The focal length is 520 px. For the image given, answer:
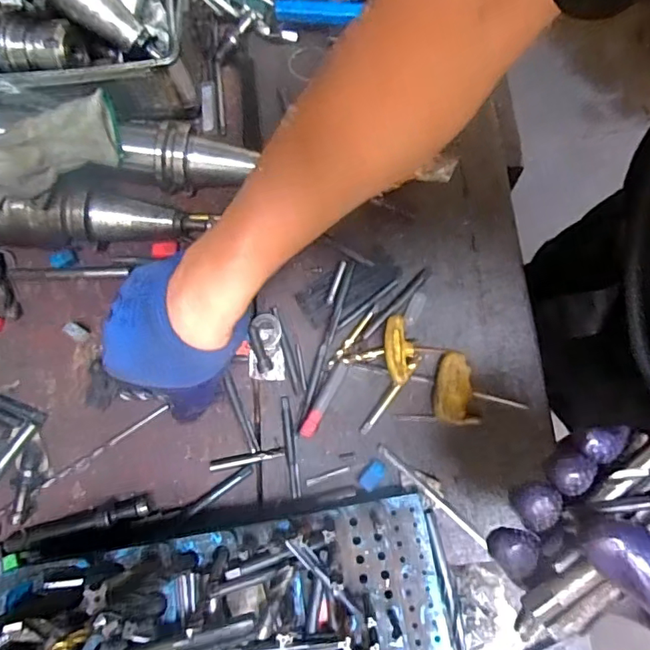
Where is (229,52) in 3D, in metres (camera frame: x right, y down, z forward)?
(-0.094, -0.266, 0.509)

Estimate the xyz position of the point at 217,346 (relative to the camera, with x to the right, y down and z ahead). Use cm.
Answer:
(-7.0, 1.4, 34.2)

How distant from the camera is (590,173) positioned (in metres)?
1.427

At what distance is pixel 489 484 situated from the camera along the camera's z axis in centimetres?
41.2

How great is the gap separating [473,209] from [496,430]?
0.198 m

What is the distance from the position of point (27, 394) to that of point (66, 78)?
10.53 inches

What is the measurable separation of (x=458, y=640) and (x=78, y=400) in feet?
1.159

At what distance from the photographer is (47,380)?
447 mm

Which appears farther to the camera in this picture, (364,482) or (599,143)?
(599,143)

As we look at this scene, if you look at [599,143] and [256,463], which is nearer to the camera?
[256,463]

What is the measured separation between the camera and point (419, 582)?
381 millimetres

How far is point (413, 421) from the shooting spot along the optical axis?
1.422 feet

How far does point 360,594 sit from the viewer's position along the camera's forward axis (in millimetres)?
370

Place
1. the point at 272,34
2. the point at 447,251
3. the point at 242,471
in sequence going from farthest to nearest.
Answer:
the point at 272,34
the point at 447,251
the point at 242,471

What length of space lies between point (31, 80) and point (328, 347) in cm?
33.3

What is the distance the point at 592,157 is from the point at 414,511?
134.3cm

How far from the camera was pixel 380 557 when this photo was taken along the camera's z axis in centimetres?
38.1

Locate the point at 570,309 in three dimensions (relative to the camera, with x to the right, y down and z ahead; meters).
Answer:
(0.180, -0.011, 0.381)

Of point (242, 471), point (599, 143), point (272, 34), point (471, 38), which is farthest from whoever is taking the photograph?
point (599, 143)

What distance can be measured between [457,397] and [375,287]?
0.118 metres

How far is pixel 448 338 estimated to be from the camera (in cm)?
44.6

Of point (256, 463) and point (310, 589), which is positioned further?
point (256, 463)

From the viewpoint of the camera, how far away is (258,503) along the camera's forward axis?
415 mm
